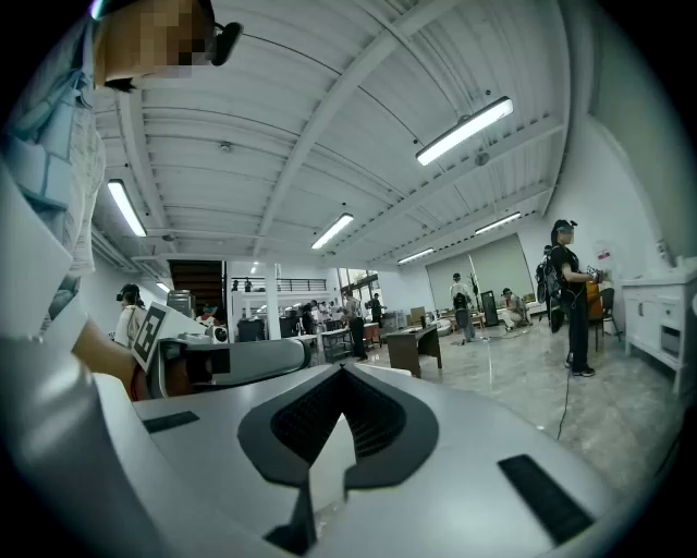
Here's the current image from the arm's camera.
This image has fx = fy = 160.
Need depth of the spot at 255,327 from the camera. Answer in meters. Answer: 3.25 m
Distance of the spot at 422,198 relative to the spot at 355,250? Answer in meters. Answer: 2.43 m
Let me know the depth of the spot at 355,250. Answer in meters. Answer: 4.54 m
